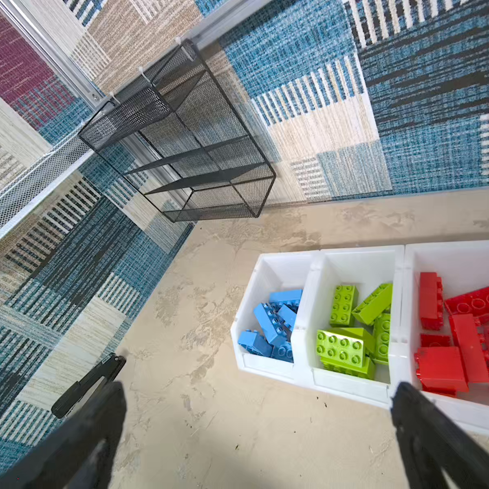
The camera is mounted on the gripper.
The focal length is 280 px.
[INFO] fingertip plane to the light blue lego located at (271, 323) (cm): 27.1
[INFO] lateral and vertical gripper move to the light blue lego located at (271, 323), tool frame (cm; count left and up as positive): -2.1, -21.5
